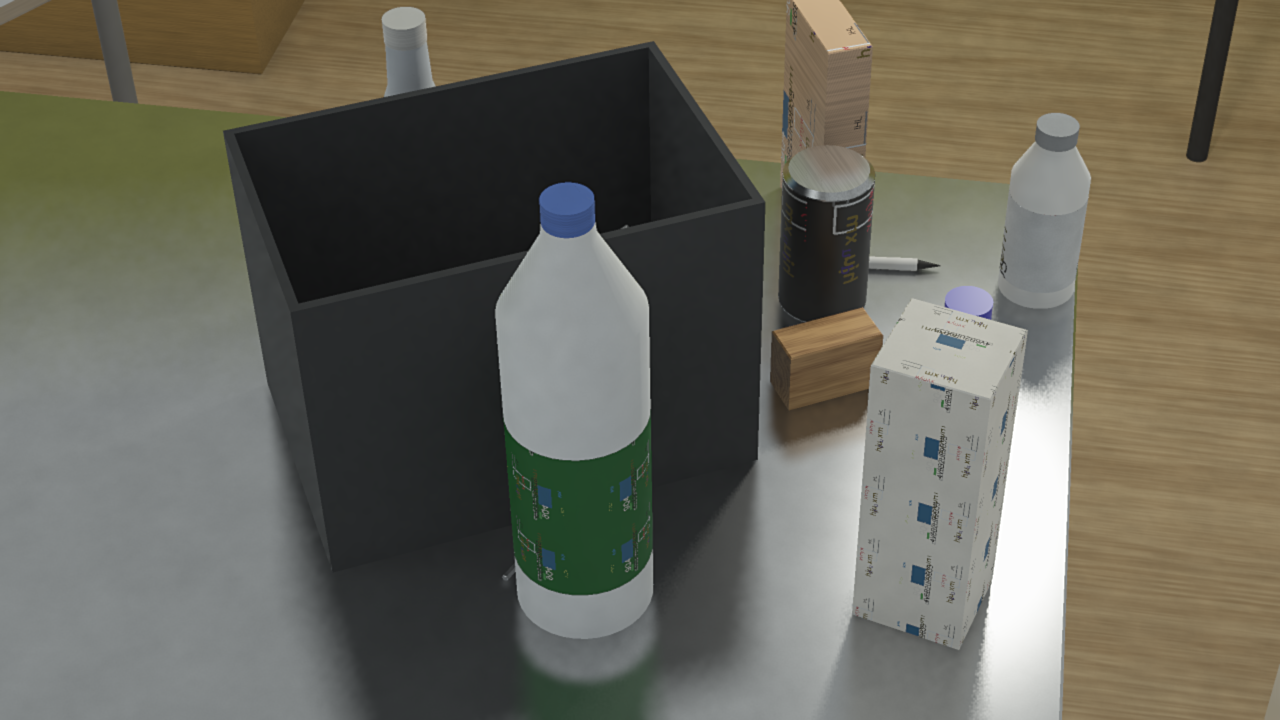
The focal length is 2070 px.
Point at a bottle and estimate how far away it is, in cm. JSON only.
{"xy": [1045, 217], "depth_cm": 149.2}
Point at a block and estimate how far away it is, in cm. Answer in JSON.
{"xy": [824, 358], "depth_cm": 144.4}
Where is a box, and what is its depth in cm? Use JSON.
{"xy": [935, 470], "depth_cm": 120.8}
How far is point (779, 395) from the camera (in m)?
1.48
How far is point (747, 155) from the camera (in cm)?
277.2
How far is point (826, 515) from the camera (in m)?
1.39
